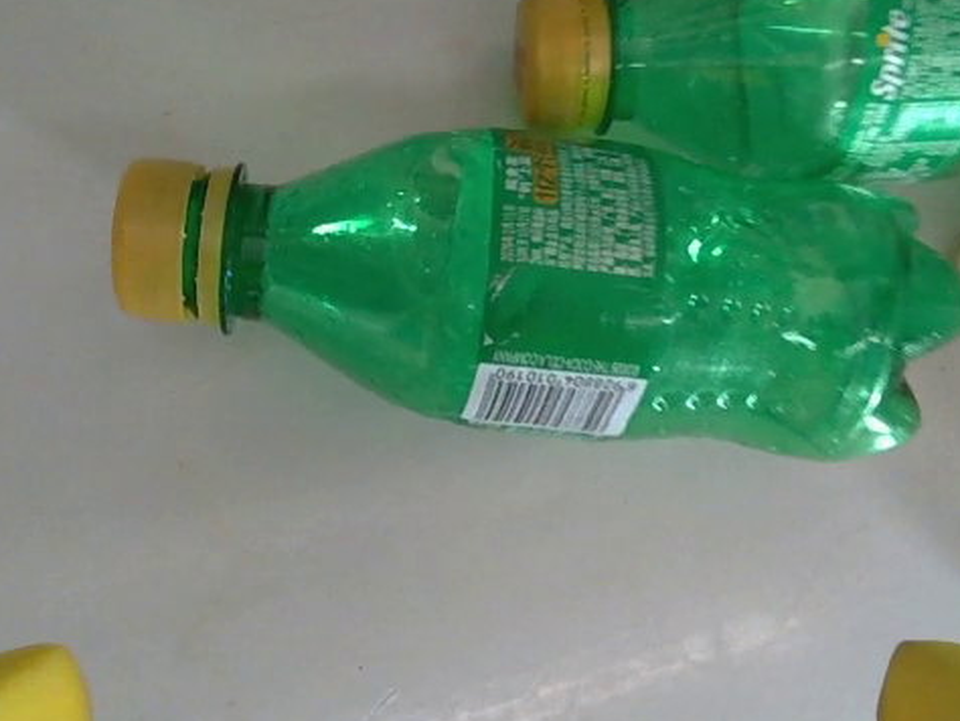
Operator: Working up from the photo's lower edge, would the green bottle near (493, 278) be met sooner than the yellow cap near (564, 21)?
Robot: yes
Operator: Compared with the green bottle near (493, 278), does the yellow cap near (564, 21) have more room between it and the photo's top edge?
Robot: no
